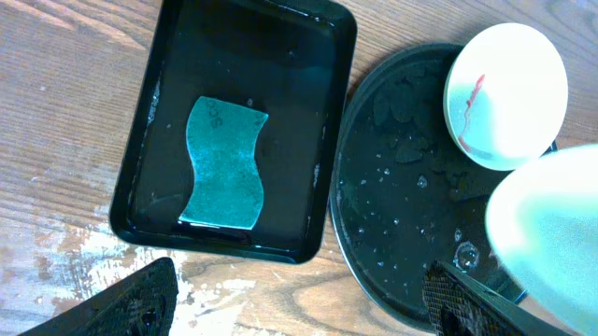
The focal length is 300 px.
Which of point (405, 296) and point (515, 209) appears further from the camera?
point (405, 296)

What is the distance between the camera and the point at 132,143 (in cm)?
26.8

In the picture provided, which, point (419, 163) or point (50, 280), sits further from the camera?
point (419, 163)

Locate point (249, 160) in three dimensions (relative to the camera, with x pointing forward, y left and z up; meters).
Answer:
(0.303, 0.052, 0.008)

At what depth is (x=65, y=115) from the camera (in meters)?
0.271

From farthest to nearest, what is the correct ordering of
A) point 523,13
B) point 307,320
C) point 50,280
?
point 523,13
point 307,320
point 50,280

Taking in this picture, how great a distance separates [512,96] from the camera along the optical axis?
0.407 metres

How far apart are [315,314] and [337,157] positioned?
17.6cm

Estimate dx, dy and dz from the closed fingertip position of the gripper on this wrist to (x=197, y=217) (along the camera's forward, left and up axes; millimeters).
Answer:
(192, 98, -13)

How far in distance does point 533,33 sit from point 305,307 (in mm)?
420

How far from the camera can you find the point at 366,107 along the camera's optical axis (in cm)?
35.5

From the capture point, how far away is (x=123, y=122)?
0.938 feet

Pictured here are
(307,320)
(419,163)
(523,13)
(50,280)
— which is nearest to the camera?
(50,280)

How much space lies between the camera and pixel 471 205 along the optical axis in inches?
15.82

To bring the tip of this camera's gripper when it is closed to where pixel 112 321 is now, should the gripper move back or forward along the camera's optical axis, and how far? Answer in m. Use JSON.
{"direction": "back", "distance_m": 0.030}

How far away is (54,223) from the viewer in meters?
0.264

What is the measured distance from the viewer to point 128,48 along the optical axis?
0.951 ft

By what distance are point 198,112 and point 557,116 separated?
439 mm

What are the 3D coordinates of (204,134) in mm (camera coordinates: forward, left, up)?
(294, 95, 33)

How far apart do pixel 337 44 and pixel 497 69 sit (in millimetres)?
220

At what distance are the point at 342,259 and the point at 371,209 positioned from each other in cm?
6.6

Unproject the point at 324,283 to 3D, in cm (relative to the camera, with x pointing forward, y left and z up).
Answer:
(34.1, -2.5, -12.9)

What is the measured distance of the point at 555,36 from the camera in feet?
1.583

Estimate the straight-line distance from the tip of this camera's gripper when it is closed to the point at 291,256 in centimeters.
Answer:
23.5

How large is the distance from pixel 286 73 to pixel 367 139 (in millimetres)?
120

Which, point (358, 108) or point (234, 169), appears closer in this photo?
point (234, 169)

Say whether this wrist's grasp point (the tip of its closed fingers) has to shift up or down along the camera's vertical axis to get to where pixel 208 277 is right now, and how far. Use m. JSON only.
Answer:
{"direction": "down", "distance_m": 0.076}
